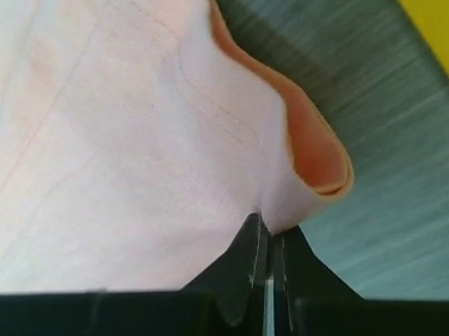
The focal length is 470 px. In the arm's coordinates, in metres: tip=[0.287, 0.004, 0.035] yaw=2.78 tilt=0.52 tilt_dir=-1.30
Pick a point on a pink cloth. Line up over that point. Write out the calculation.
Pink cloth: at (92, 138)
Where the gripper would land: (289, 198)
Error right in the picture ≈ -0.076 m
Error up in the picture ≈ 0.014 m
Picture right, in the arm's axes = (cos(yaw), sin(yaw)) = (cos(2.78), sin(2.78)) = (-0.935, 0.354)
Picture up, in the arm's axes = (-sin(yaw), cos(yaw)) = (-0.354, -0.935)
Move = error right × picture right + error up × picture up = -0.076 × (-0.935, 0.354) + 0.014 × (-0.354, -0.935) = (0.066, -0.040) m
Target = tip + move = (0.287, 0.004) + (0.066, -0.040) = (0.353, -0.036) m
Length of the move = √(0.066² + (-0.040)²) = 0.077 m
Lined up to begin with (within 0.02 m)? 0.077 ≥ 0.02, so no
